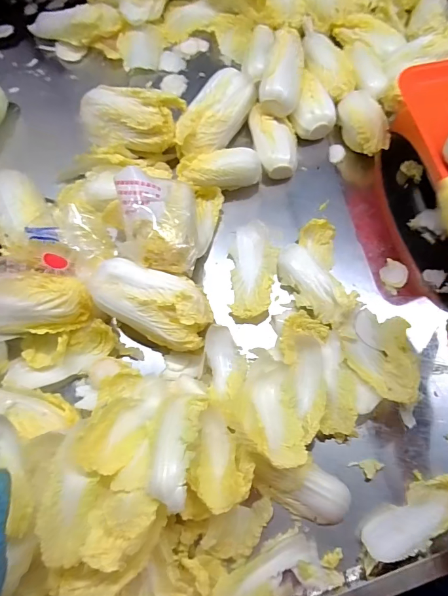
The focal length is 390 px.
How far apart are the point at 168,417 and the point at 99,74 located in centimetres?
57.4

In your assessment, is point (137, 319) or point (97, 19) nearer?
point (137, 319)

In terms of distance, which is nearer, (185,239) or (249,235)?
(185,239)

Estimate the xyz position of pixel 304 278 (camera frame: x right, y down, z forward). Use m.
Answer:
(0.099, -0.023, 0.468)

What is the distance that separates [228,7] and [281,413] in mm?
643

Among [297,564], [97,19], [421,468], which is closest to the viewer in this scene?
[297,564]

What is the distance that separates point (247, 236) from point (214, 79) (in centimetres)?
22.8

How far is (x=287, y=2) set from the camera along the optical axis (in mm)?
627

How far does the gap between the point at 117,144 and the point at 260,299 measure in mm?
285

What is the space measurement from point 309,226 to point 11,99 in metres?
0.510

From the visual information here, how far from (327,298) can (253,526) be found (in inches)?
10.30

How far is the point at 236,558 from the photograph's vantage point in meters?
0.375

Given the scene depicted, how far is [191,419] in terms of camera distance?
0.373m

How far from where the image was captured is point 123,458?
1.218ft

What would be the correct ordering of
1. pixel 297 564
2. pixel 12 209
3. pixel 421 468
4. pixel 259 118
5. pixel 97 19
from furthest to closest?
pixel 97 19 > pixel 259 118 > pixel 12 209 > pixel 421 468 > pixel 297 564

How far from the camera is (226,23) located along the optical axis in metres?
0.642

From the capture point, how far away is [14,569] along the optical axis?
0.319 m

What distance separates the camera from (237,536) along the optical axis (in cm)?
38.1

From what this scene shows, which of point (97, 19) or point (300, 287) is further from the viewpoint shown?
point (97, 19)

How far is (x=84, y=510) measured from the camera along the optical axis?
0.348 meters

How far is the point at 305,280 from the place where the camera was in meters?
0.465

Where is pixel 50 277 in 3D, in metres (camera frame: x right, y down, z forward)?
(-0.189, -0.022, 0.438)

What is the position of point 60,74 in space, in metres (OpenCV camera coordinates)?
(-0.260, -0.357, 0.656)
